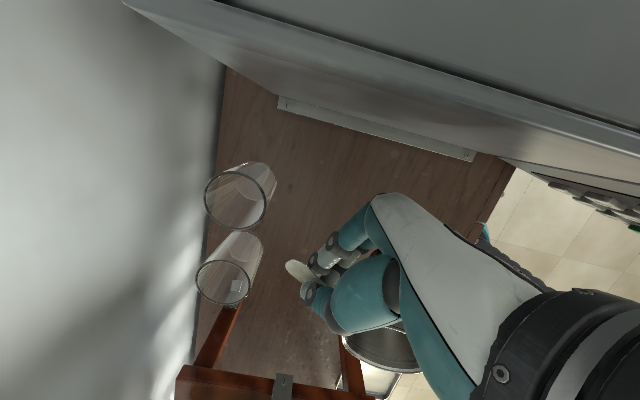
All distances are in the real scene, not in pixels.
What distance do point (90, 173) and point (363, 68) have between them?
0.600ft

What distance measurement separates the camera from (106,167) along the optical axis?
160 millimetres

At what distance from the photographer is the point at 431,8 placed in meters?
0.07

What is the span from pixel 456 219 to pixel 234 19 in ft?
1.25

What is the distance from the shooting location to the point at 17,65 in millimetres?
102

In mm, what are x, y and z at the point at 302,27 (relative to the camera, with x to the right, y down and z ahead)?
(-5, -53, 70)

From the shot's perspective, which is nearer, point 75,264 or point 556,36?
point 556,36

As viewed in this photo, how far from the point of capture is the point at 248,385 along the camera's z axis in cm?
26.5

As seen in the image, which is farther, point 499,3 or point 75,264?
point 75,264

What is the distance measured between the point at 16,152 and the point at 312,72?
14.6 centimetres

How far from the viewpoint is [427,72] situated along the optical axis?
0.07 meters

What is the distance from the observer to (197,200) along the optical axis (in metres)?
0.32

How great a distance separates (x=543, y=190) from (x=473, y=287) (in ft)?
5.17

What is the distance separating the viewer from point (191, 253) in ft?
1.11

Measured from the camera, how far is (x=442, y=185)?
334 mm

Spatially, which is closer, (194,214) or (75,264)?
(75,264)

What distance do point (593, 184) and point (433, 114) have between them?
0.819ft

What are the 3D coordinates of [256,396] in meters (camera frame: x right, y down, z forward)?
(-0.073, 0.227, 0.262)

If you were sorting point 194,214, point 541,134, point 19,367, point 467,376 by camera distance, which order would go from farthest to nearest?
point 194,214 → point 19,367 → point 541,134 → point 467,376

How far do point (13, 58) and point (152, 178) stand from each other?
0.395 feet

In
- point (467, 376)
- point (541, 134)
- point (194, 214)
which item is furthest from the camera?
point (194, 214)

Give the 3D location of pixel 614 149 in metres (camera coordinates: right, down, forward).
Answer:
(0.106, -0.018, 0.082)

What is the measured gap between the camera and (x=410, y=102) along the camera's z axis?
9.6cm
